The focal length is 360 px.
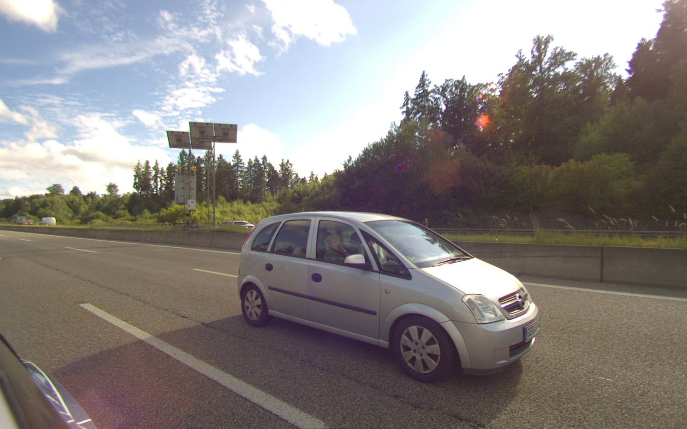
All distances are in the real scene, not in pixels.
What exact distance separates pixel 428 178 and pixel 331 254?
30.4m

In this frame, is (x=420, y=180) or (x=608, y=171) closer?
(x=608, y=171)

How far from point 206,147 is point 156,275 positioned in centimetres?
1657

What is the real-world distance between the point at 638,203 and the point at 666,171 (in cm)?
275

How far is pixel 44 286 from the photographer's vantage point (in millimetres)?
8252

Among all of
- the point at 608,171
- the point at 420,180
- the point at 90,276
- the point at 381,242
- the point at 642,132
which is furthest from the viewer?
the point at 642,132

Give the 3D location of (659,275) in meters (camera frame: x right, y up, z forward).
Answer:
(6.80, -1.28, 7.54)

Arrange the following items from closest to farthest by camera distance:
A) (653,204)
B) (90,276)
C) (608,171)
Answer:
(90,276) → (653,204) → (608,171)

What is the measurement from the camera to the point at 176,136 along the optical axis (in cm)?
2357

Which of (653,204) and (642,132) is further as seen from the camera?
(642,132)

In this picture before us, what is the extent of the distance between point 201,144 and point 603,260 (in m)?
23.1

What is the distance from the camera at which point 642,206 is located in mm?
26377

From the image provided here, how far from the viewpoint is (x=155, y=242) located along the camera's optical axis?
965 inches

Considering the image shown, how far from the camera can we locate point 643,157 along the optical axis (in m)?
40.6

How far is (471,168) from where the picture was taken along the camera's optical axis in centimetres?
3484

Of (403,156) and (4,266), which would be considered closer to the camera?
(4,266)

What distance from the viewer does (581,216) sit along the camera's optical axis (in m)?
28.5

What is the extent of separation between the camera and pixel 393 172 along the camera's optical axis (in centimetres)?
3633

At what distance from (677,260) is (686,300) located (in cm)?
159

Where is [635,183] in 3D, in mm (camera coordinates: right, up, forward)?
(23341, 2293, 28015)

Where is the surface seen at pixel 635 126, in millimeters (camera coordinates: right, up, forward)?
(35541, 10141, 42680)

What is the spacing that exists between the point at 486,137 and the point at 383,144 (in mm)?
47219

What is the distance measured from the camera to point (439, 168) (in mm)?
34080
